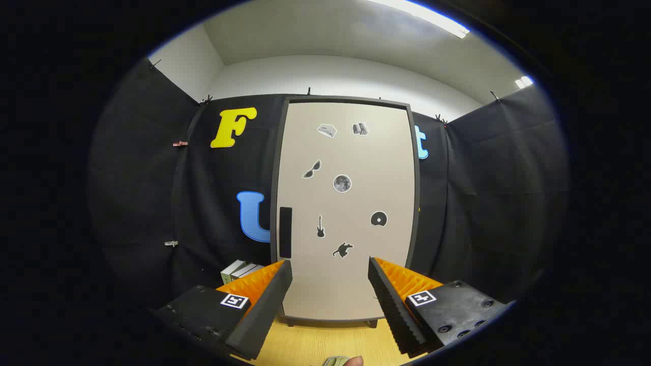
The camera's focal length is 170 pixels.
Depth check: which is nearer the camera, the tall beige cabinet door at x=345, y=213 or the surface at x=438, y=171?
the tall beige cabinet door at x=345, y=213

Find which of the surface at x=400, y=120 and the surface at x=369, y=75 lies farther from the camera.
the surface at x=369, y=75

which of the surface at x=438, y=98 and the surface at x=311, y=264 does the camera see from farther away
the surface at x=438, y=98

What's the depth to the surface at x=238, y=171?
965 mm

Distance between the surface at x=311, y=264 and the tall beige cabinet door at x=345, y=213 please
169 mm

